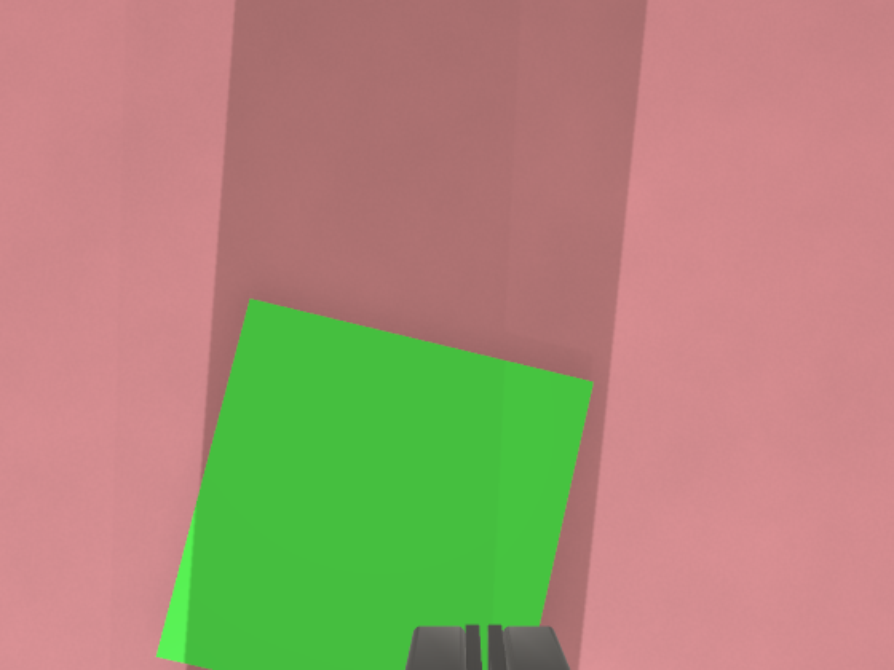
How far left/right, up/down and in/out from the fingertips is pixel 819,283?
Move the gripper 8 centimetres to the right, 4 centimetres up and 10 centimetres forward.
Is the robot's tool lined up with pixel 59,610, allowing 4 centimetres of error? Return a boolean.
False
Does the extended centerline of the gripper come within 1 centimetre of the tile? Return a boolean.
False
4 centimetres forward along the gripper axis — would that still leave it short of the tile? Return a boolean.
True
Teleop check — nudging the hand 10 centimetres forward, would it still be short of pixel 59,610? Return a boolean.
False
